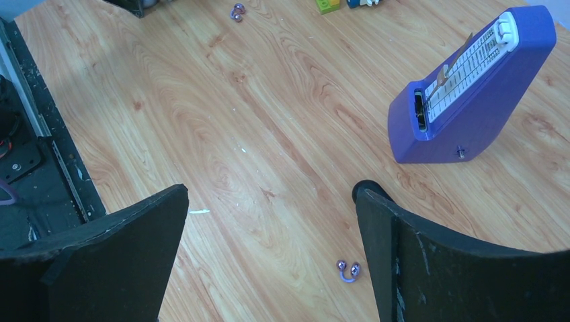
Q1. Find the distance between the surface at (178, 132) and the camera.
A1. about 44.1 cm

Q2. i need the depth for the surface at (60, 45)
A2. about 52.7 cm

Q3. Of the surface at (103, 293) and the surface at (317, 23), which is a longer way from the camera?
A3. the surface at (317, 23)

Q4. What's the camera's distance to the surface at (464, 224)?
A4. about 35.5 cm

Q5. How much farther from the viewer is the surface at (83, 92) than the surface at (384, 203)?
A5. about 37.2 cm

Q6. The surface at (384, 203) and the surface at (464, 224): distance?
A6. about 31.0 cm

